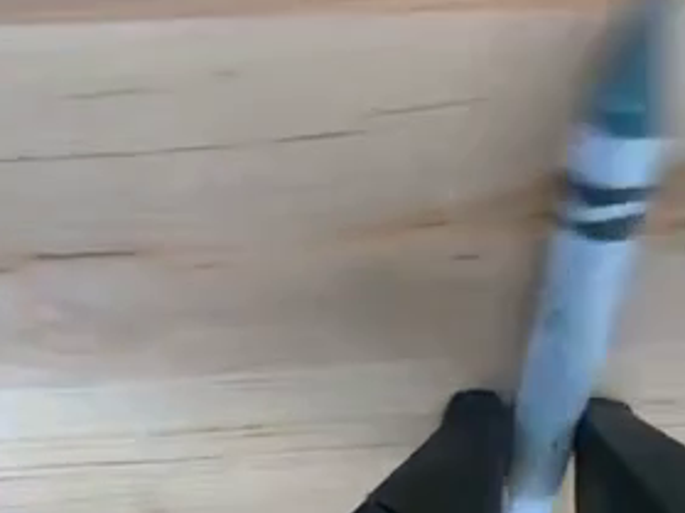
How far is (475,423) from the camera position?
90 millimetres

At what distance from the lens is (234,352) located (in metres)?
0.095

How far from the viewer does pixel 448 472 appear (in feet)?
0.249

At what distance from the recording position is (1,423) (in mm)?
102

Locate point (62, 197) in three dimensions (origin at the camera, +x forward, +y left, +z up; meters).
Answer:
(0.084, 0.027, 0.006)

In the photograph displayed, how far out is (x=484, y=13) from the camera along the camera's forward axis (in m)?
0.071

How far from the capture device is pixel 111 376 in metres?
0.098

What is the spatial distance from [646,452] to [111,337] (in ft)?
0.199

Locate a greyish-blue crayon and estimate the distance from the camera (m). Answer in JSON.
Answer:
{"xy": [585, 268], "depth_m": 0.084}

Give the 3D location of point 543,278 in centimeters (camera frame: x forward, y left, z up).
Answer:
(8.8, -2.3, -0.2)

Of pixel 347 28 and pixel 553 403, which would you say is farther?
pixel 553 403

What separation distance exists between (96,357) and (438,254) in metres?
0.041

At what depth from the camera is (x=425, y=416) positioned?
0.101 meters

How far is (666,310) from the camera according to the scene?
9.0 cm

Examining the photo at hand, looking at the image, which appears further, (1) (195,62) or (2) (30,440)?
(2) (30,440)

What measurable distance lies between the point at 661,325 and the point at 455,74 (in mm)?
41
